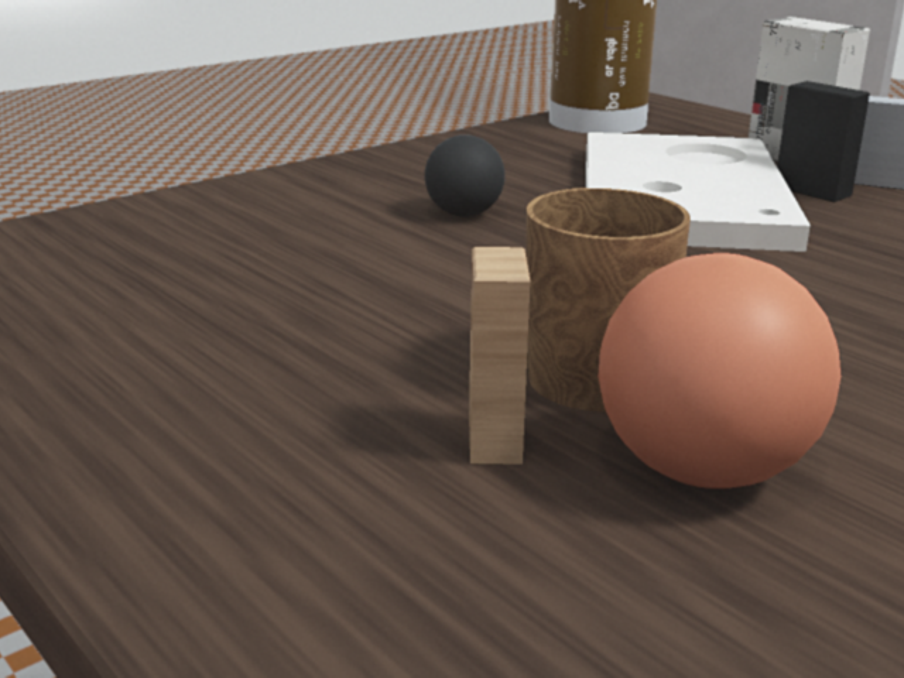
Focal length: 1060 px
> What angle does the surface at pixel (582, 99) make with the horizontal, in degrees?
90
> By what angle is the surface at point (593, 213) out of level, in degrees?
89
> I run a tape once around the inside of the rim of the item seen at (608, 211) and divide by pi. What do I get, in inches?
1.9
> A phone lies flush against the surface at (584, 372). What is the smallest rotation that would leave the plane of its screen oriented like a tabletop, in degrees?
86
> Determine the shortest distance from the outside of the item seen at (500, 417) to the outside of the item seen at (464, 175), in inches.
7.5
